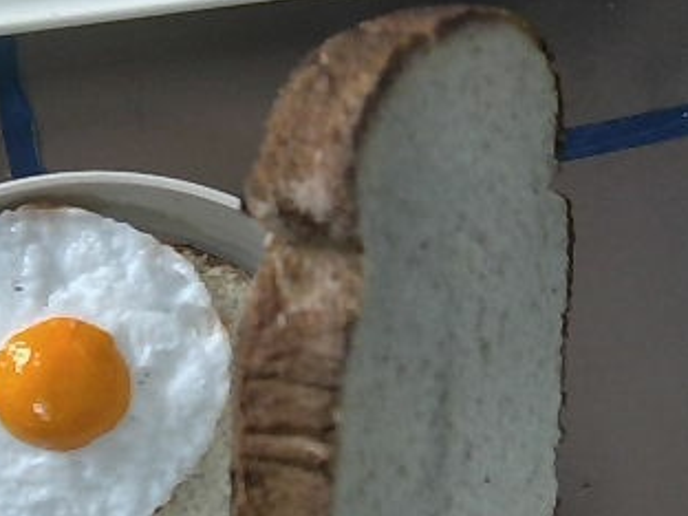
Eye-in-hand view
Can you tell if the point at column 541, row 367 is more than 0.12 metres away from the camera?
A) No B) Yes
B
